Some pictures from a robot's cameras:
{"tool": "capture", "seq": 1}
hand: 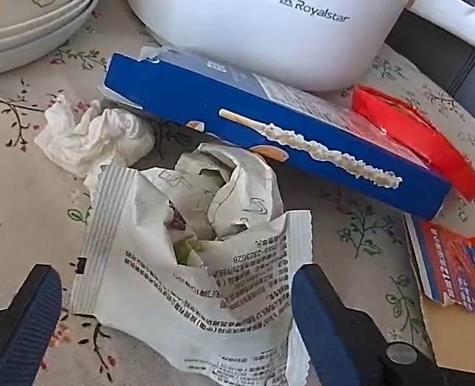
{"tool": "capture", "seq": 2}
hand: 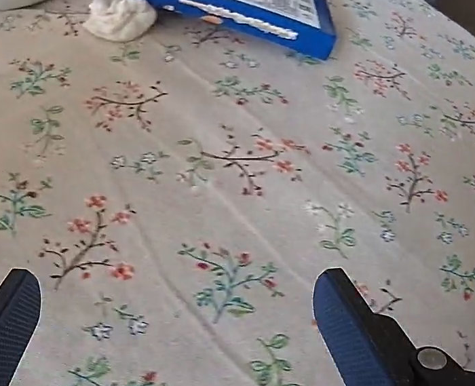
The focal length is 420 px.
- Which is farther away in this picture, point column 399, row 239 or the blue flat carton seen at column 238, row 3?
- Farther: the blue flat carton seen at column 238, row 3
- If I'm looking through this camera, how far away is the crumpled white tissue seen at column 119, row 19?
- The crumpled white tissue seen at column 119, row 19 sits about 28.6 cm away.
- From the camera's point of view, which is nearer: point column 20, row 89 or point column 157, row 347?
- Point column 157, row 347.
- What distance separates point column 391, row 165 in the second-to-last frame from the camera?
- Approximately 19.1 cm.
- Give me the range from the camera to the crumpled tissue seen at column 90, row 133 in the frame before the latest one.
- Estimated at 17.3 cm.
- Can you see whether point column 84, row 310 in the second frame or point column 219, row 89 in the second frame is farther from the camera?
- Point column 219, row 89 in the second frame, it's more distant.
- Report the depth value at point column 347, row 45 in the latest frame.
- It's about 36.0 cm away.
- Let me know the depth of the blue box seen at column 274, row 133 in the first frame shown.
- Maybe 17.9 cm.
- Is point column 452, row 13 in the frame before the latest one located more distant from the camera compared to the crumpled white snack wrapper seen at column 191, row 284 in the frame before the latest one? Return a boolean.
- True
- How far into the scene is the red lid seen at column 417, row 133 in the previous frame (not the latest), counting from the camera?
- Depth: 22.4 cm.
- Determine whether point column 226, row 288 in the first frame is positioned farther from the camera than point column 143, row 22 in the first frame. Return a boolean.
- False
